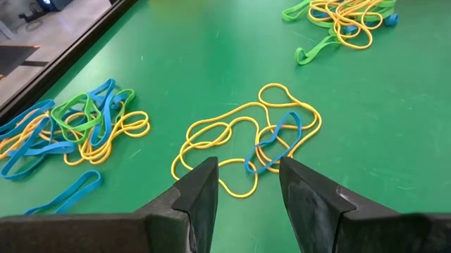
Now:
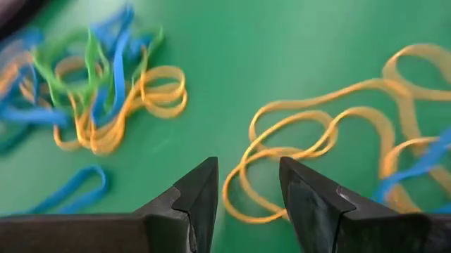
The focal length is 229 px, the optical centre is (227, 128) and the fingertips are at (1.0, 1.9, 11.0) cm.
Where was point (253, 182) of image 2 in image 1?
[189, 164]
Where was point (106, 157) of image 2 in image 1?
[99, 165]
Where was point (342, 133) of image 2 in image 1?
[234, 130]
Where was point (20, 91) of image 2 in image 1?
[39, 137]
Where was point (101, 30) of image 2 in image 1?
[94, 95]
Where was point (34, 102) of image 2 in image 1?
[50, 142]
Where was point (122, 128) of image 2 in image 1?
[110, 147]
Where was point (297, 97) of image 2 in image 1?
[211, 117]
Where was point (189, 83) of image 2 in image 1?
[150, 118]
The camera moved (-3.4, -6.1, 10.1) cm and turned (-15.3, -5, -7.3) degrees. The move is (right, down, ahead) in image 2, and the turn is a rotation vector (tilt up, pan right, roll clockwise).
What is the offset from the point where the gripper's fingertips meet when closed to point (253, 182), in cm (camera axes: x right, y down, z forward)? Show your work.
Match in image 1: (189, 164)
Lens distortion: small
With the camera's turn undone = (189, 164) rotated by (15.3, 5, 7.3) degrees = (209, 99)
Shift in y = 99 - 182 = -83 px
Pixels from centre = 99 - 128 = -29 px
Depth = (focal length * move down - pixels from centre * move ahead) / shift = (229 * (-6.1) - (-29) * 10.1) / (-83) = (-1396.9 - (-292.9)) / (-83) = -1104 / (-83) = 13.3 cm
Right of the camera = (x - centre x) * depth / focal length = (253 - 227) * 13.3 / 229 = 1.5 cm
Down from the camera = (y - centre y) * depth / focal length = (182 - 128) * 13.3 / 229 = 3.1 cm
Offset = (right, down, depth) - fingertips = (1.5, 3.1, 13.3) - (1.0, 1.9, 11.0) = (0.5, 1.2, 2.3) cm
Between the fingers? no
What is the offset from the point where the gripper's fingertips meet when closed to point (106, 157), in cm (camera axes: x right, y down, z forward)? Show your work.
Match in image 1: (99, 165)
Lens distortion: small
With the camera's turn undone = (99, 165) rotated by (15.3, 5, 7.3) degrees = (124, 89)
Shift in y = 89 - 157 = -68 px
Pixels from centre = 89 - 128 = -39 px
Depth = (focal length * move down - pixels from centre * move ahead) / shift = (229 * (-6.1) - (-39) * 10.1) / (-68) = (-1396.9 - (-393.9)) / (-68) = -1003 / (-68) = 14.8 cm
Right of the camera = (x - centre x) * depth / focal length = (106 - 227) * 14.8 / 229 = -7.8 cm
Down from the camera = (y - centre y) * depth / focal length = (157 - 128) * 14.8 / 229 = 1.9 cm
Offset = (right, down, depth) - fingertips = (-7.8, 1.9, 14.8) - (1.0, 1.9, 11.0) = (-8.8, 0.0, 3.8) cm
Between the fingers? no
